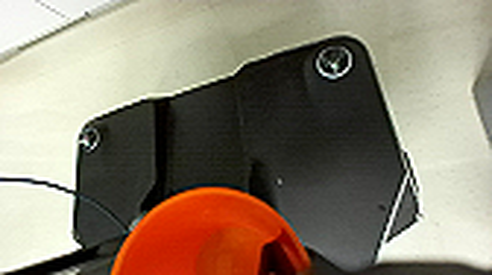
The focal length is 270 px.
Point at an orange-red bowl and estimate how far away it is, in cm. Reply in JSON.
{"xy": [206, 238], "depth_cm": 15.1}
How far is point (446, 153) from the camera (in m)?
0.602
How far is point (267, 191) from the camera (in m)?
0.424
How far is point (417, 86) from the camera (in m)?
0.637
